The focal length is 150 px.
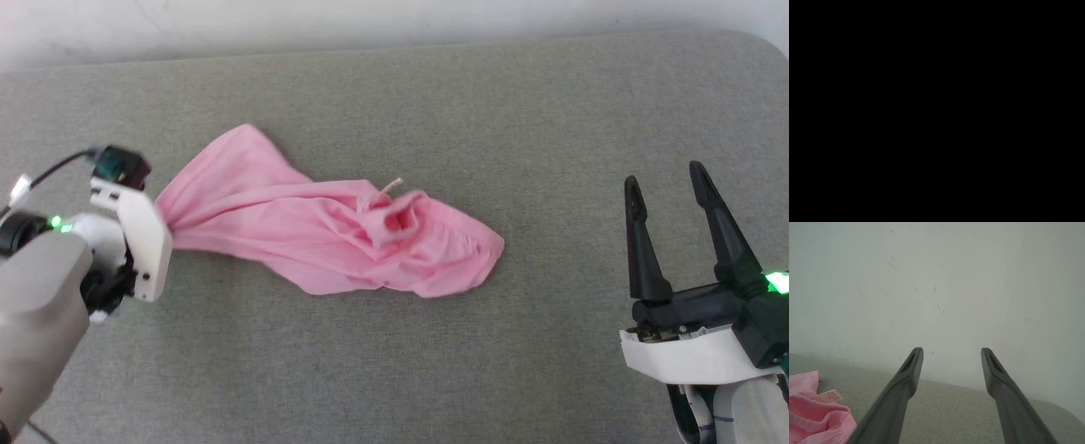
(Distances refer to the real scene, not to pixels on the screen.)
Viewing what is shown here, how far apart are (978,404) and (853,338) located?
1.734 feet

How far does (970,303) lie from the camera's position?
18.47 inches

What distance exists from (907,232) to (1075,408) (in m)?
0.81

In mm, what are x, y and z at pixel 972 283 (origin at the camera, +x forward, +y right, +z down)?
(448, 107, -149)

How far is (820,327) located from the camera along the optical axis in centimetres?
65.7

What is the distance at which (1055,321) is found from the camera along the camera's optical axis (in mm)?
419

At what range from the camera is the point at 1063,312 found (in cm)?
40.5

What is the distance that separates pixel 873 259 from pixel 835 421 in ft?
1.50

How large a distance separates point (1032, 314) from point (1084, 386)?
0.31 m

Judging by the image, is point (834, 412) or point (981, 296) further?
point (981, 296)

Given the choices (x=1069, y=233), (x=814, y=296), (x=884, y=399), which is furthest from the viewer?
(x=814, y=296)

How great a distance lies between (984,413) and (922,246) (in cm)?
48.1

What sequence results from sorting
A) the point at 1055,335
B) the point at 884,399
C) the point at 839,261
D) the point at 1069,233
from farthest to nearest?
the point at 839,261, the point at 1055,335, the point at 1069,233, the point at 884,399

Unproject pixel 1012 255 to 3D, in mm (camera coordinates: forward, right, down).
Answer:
(398, 208, -214)

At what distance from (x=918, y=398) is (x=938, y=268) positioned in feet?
1.21

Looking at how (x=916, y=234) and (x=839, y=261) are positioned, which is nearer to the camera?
(x=916, y=234)

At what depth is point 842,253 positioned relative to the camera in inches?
20.93

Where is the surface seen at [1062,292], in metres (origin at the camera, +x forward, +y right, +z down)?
(0.391, 0.355, -0.115)

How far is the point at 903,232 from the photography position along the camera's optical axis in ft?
1.50

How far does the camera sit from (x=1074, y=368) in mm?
443

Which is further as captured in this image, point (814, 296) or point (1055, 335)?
point (814, 296)

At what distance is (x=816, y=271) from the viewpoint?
0.58 meters

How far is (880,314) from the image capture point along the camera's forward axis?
0.56 metres
